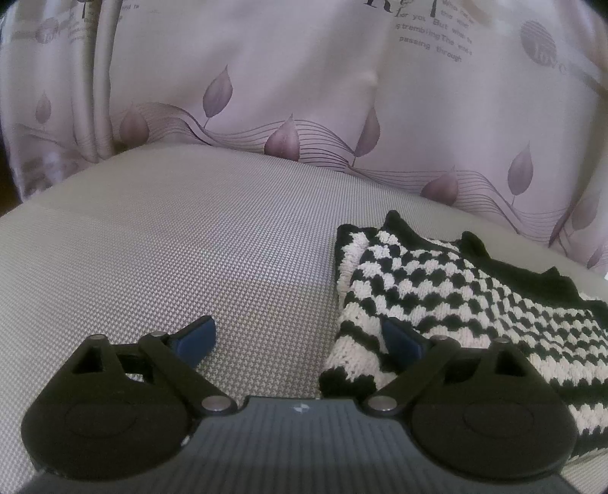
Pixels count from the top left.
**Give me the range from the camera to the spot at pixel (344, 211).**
30.9 centimetres

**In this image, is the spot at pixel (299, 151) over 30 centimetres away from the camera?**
yes

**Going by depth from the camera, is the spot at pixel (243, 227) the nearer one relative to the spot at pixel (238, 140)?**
yes

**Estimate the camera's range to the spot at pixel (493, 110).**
29.7 centimetres

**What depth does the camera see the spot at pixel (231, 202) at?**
28.4 centimetres

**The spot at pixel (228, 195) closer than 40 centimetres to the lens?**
yes

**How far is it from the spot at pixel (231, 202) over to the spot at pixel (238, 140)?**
19.8 centimetres

